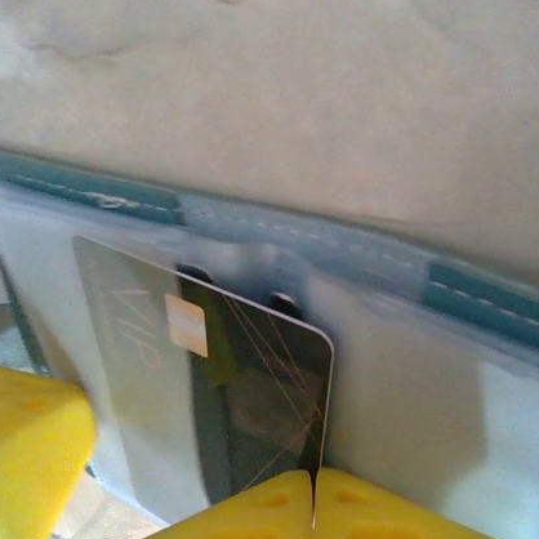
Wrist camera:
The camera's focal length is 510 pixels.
Determine whether the gripper is lined up with the dark credit card at pixel (259, 396) to a tolerance of 1 cm. Answer in JSON.
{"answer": false}
How far forward is the dark credit card at pixel (259, 396), measured from the fingertips along where the gripper points, in centimeters? Answer in JSON.
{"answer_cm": 0.5}
